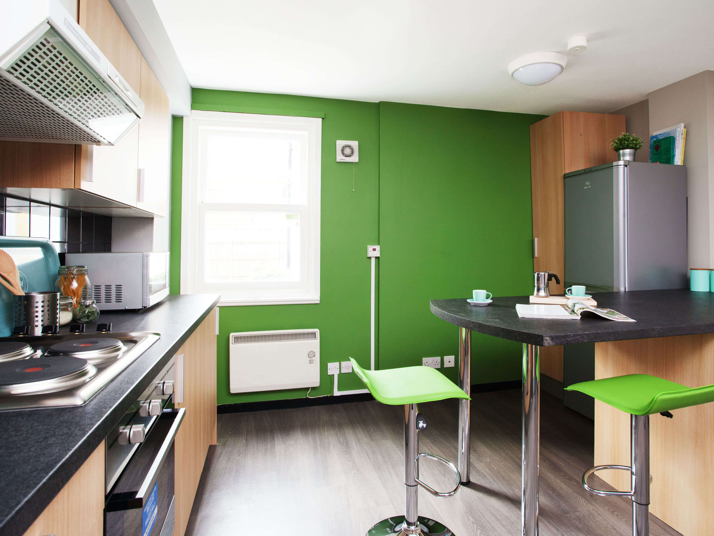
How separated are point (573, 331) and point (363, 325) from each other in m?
2.04

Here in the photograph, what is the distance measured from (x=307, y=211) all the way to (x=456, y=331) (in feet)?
5.12

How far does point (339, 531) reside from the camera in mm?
1692

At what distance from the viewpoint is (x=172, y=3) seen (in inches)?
77.1

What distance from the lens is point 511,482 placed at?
79.6 inches

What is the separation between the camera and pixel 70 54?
0.92 meters

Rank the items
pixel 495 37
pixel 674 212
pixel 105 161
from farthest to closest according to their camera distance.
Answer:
1. pixel 674 212
2. pixel 495 37
3. pixel 105 161

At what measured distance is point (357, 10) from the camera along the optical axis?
2.01m

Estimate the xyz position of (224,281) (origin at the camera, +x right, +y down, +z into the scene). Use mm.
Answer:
(-1024, 108, 3116)

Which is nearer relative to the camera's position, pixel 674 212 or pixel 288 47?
pixel 288 47

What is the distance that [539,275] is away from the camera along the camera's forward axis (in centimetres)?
203

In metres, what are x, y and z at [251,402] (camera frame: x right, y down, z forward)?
(-0.79, 1.02, 3.03)

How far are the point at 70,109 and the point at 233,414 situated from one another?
2.46 metres

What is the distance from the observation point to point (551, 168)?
331 cm

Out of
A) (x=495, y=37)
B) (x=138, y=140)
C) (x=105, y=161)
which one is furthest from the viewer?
(x=495, y=37)

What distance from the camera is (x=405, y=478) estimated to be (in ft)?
4.78

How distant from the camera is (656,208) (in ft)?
9.04

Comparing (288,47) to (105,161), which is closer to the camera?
(105,161)

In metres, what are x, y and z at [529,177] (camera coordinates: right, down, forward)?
(1.54, -0.80, 3.52)

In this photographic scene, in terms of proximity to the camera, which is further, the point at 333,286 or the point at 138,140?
the point at 333,286

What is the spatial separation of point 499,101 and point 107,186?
2.90 metres

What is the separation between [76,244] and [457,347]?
8.96ft

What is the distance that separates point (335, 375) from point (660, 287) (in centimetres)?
245
